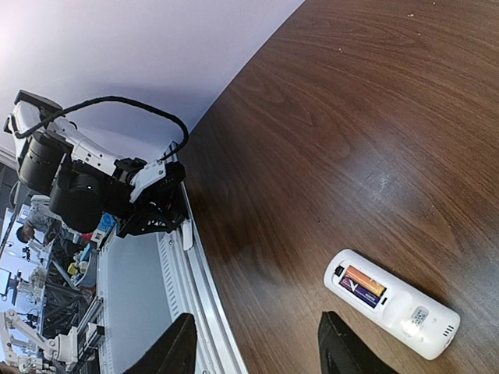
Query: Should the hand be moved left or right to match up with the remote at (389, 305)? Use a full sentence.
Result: Relative to the end effector, the remote at (389, 305) falls on the right.
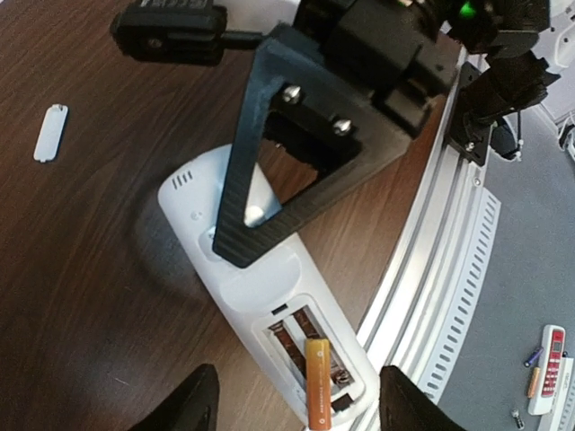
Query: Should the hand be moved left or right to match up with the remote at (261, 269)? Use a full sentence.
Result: Relative to the end effector, the remote at (261, 269) falls on the left.
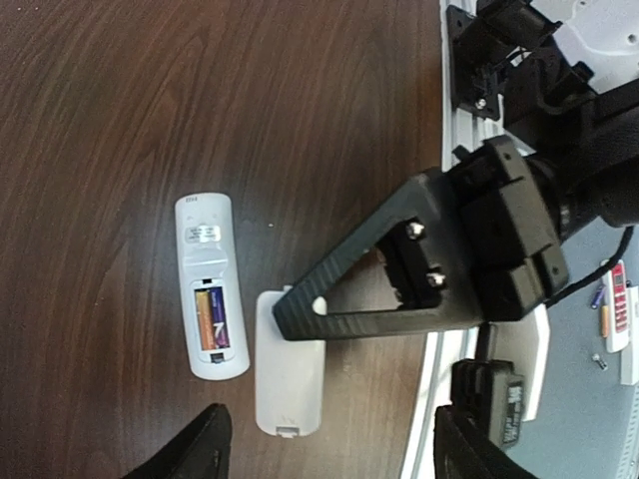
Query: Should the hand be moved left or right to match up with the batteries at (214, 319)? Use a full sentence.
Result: Relative to the end effector, the batteries at (214, 319) falls on the left.
